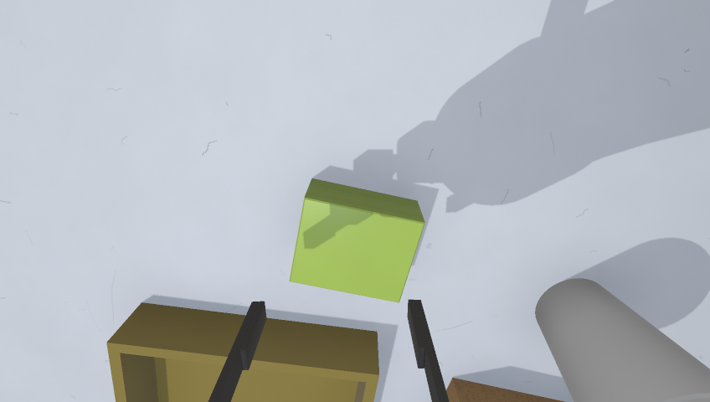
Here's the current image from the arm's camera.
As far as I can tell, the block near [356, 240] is 20.4cm from the camera.
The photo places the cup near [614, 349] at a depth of 18.8cm.
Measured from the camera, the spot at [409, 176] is 22.4cm away.
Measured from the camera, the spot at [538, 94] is 20.4cm away.
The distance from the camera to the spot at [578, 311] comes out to 22.1cm.
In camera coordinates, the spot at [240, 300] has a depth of 26.1cm.
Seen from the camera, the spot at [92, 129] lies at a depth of 21.7cm.
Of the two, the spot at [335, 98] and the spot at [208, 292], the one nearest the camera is the spot at [335, 98].
